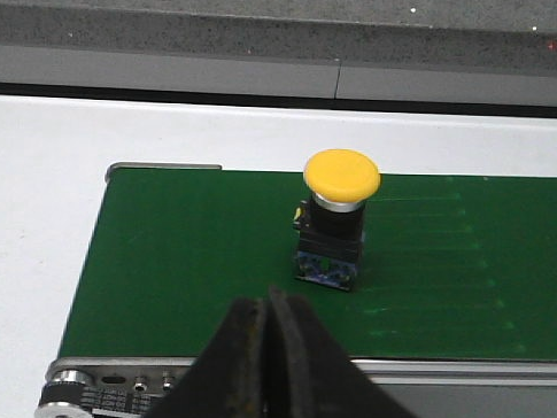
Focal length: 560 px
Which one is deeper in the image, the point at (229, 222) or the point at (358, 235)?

The point at (229, 222) is farther.

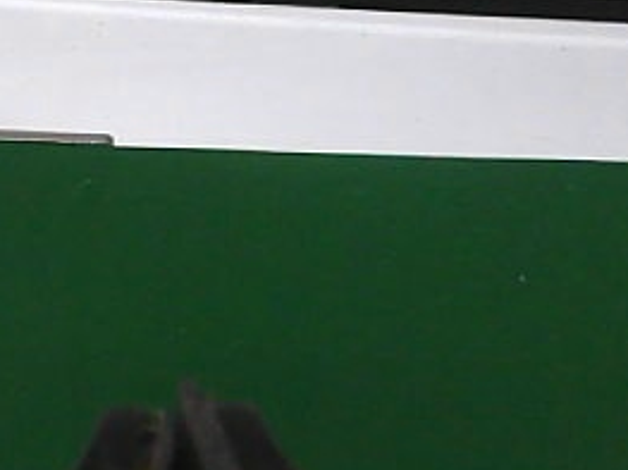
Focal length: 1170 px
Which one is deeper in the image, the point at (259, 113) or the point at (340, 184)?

The point at (259, 113) is farther.

